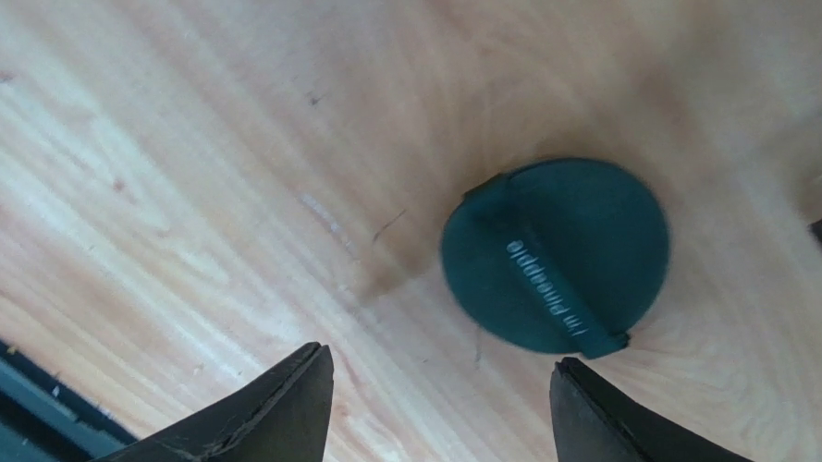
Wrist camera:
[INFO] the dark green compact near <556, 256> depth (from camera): 13.3 centimetres.
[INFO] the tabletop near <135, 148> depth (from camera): 14.3 centimetres.
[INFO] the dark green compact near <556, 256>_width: 5.2 centimetres.
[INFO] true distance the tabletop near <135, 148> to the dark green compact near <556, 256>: 10.3 centimetres.
